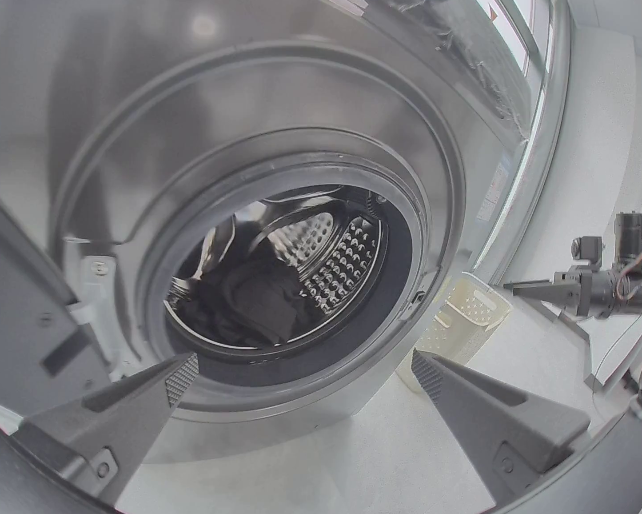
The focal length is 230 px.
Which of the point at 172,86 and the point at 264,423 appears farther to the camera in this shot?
the point at 264,423

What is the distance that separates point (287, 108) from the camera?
12.3 centimetres

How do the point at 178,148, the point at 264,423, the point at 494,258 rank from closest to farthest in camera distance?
1. the point at 178,148
2. the point at 264,423
3. the point at 494,258

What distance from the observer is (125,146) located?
0.089m

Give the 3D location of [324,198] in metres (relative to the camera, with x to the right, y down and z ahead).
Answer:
(0.008, -0.134, 0.526)

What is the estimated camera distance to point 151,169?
10.4 centimetres

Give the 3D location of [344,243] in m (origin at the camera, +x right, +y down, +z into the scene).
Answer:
(0.060, -0.034, 0.587)

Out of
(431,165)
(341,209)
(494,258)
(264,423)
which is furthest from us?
(494,258)

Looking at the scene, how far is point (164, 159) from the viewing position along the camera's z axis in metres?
0.105

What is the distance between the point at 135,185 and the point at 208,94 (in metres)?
0.067

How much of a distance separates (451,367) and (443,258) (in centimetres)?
27.0

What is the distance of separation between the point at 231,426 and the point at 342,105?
454mm

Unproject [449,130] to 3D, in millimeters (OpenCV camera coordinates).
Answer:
(125, -116, 187)

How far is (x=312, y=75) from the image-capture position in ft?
0.379

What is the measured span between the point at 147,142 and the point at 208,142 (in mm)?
35

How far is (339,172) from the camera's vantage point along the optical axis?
16.1cm

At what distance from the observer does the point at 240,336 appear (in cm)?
35.0

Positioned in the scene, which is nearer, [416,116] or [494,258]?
[416,116]

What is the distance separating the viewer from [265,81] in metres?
0.107

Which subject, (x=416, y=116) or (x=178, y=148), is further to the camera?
(x=416, y=116)

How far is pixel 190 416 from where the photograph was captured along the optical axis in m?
0.256

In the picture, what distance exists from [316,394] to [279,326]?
0.445ft
